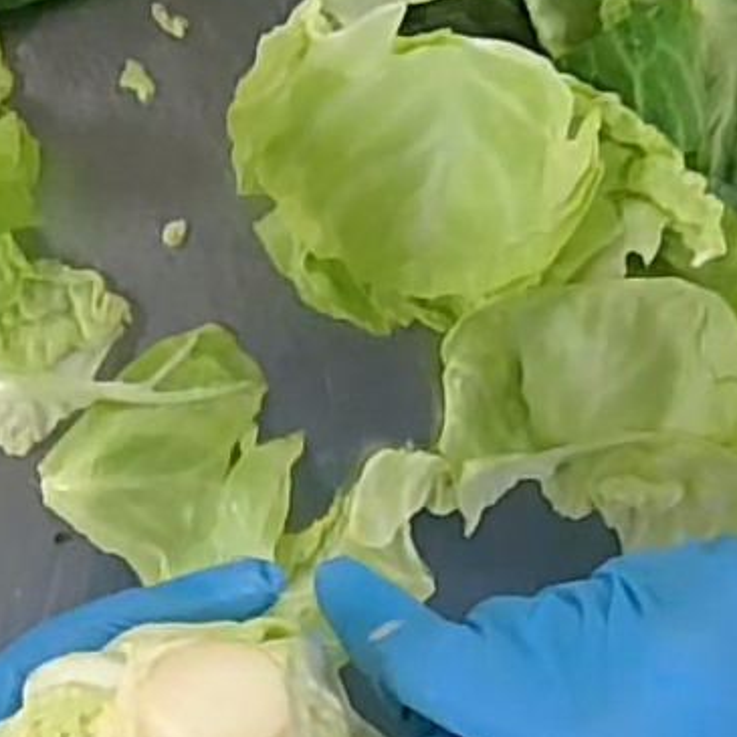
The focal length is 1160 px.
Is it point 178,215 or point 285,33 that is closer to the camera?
point 285,33

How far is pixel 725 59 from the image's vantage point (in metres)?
0.453

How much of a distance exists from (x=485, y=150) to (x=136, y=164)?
137 millimetres

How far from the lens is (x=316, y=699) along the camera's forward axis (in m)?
0.258

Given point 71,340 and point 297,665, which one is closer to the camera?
point 297,665

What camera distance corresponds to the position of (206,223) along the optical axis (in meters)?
0.454

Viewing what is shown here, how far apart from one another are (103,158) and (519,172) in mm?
162

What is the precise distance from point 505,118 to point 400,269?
0.070 m

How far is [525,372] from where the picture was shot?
0.459 metres

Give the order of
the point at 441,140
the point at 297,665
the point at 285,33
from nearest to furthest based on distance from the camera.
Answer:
the point at 297,665, the point at 285,33, the point at 441,140

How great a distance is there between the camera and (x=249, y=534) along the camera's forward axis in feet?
1.457

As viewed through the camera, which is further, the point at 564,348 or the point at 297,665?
the point at 564,348

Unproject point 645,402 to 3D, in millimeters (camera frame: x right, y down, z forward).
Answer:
(104, 13, 441)

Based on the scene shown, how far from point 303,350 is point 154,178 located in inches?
3.51

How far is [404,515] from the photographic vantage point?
0.448 meters

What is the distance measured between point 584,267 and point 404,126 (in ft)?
0.281

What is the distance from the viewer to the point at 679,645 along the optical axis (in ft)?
0.753

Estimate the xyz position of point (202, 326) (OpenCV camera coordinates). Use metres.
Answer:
(-0.065, -0.017, 0.453)

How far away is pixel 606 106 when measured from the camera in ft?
1.315

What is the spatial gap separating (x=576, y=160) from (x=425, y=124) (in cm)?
6.6

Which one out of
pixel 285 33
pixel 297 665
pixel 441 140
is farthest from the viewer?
pixel 441 140

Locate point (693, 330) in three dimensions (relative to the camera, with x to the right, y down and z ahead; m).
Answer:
(0.120, -0.014, 0.434)

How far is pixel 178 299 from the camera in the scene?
1.489ft
